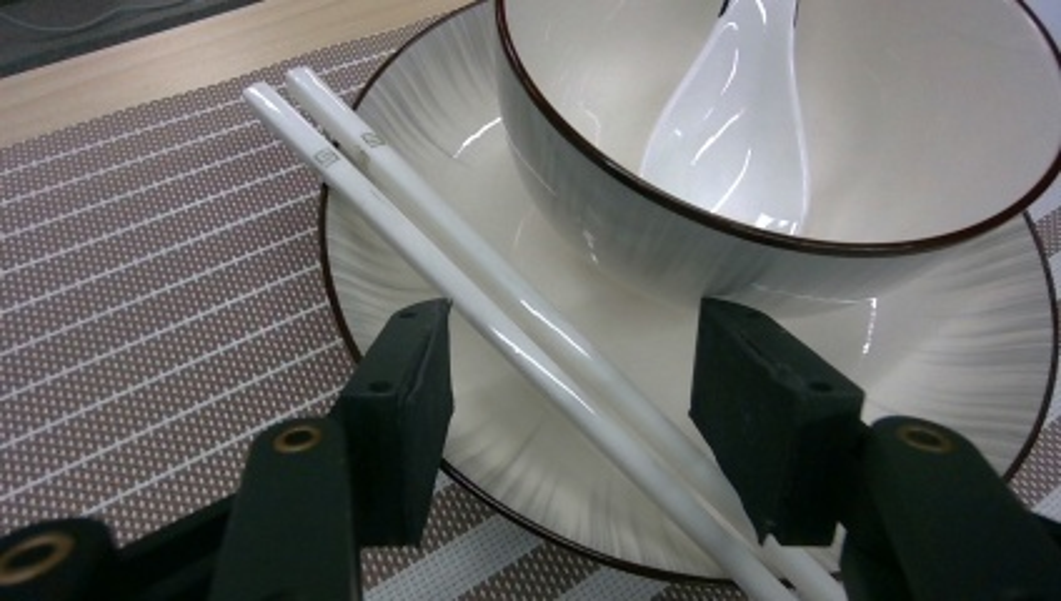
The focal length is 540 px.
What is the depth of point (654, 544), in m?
0.101
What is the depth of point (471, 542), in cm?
12.7
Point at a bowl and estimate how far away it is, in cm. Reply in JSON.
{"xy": [651, 189], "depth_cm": 8.6}
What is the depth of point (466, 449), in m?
0.106
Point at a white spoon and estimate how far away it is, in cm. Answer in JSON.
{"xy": [736, 113], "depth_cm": 14.0}
